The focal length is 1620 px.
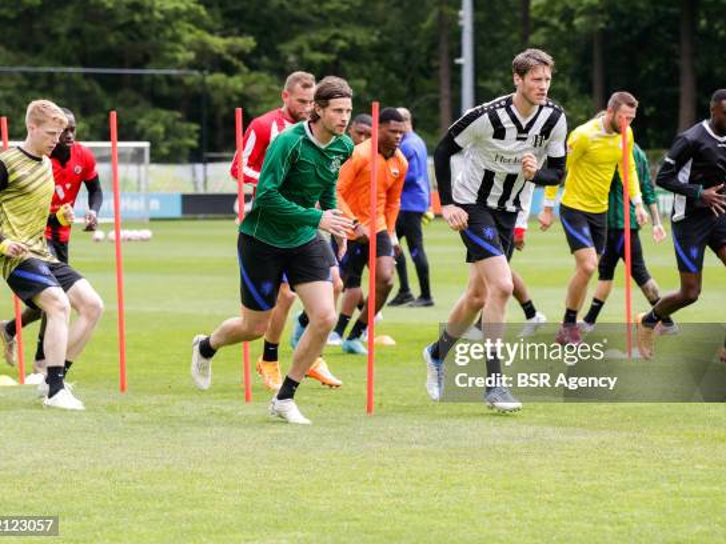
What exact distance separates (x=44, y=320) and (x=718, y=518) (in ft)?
20.5

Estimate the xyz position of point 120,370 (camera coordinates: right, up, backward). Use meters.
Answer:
(-1.66, -0.67, -11.11)

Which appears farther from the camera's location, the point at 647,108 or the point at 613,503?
the point at 647,108

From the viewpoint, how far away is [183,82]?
194ft

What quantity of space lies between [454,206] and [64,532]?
4265mm

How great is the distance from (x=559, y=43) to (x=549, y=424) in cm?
5641

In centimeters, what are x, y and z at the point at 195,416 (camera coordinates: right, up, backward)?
(-99, -86, -964)

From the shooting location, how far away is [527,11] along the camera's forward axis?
209 feet

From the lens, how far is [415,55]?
68.5 metres

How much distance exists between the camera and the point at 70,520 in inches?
260

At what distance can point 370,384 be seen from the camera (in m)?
9.67

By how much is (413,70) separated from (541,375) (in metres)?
58.7

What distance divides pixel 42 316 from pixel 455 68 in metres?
57.9

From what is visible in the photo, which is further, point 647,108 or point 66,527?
point 647,108

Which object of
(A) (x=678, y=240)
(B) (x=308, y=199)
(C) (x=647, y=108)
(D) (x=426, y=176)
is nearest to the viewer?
(B) (x=308, y=199)

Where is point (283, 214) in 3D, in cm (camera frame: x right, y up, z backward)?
(-44, 32, -907)

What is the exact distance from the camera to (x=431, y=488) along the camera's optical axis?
7.25m

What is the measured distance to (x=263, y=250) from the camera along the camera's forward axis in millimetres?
9337

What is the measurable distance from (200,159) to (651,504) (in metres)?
46.4

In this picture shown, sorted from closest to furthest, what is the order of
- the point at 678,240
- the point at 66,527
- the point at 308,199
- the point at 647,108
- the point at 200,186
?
the point at 66,527 < the point at 308,199 < the point at 678,240 < the point at 200,186 < the point at 647,108

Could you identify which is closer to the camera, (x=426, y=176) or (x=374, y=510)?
(x=374, y=510)

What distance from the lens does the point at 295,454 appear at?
27.0 feet

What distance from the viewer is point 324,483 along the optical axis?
291 inches
